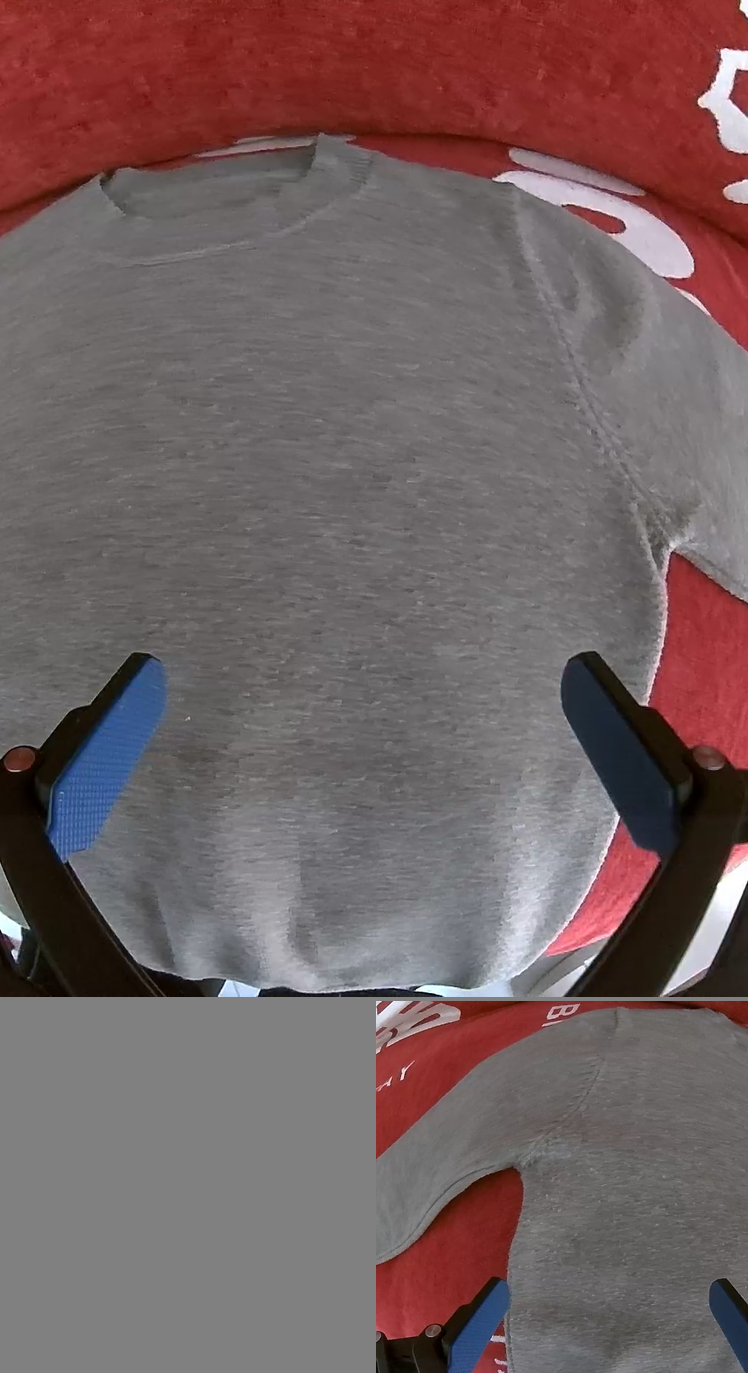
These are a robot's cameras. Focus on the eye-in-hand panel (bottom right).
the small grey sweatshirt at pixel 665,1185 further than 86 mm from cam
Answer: Yes.
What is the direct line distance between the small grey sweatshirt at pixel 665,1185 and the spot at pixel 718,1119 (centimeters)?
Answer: 6.4 cm.
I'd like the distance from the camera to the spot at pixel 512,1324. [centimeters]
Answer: 13.6 cm.
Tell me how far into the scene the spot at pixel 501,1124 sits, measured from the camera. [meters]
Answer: 0.177 m.
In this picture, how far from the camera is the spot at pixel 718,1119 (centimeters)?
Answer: 13.4 cm.
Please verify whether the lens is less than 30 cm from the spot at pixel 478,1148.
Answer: Yes.
